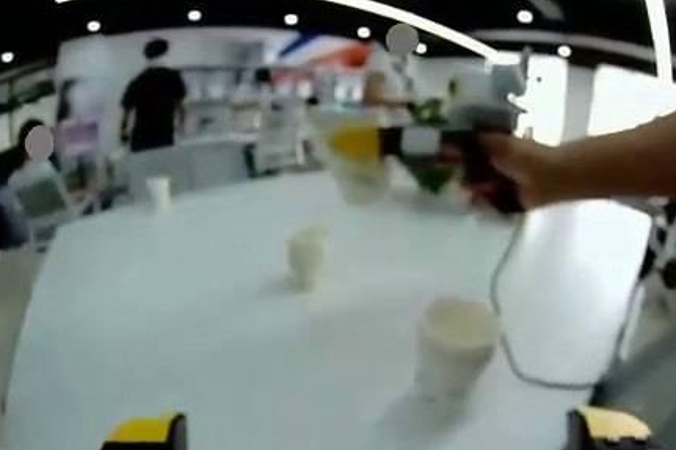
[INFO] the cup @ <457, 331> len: 9.8 centimetres
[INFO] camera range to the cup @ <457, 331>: 28.2 centimetres
